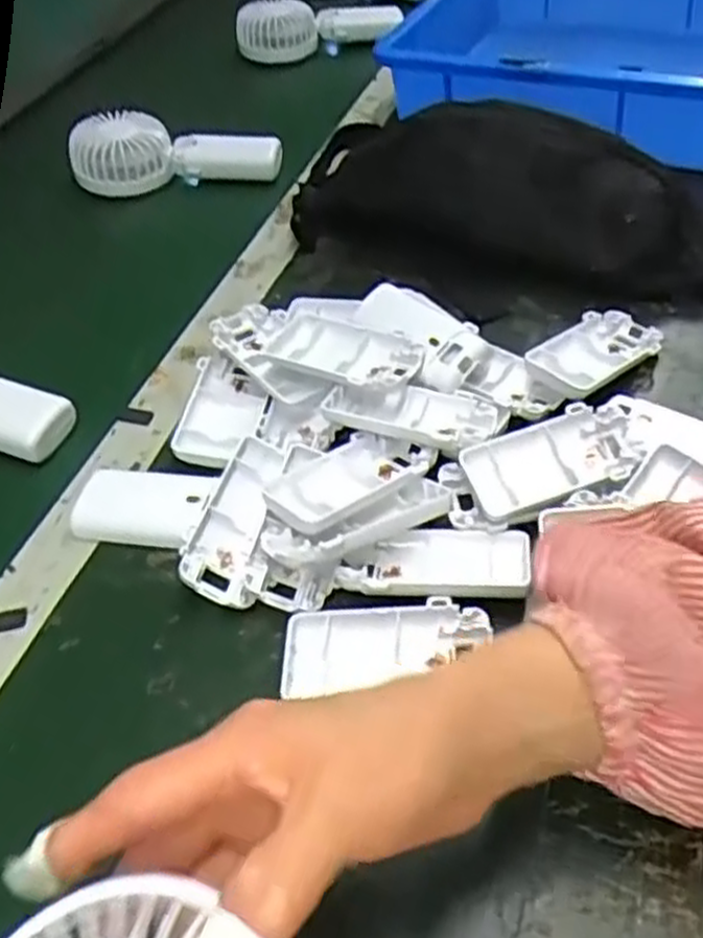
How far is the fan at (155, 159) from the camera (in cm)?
74.1
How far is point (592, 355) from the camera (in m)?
0.49
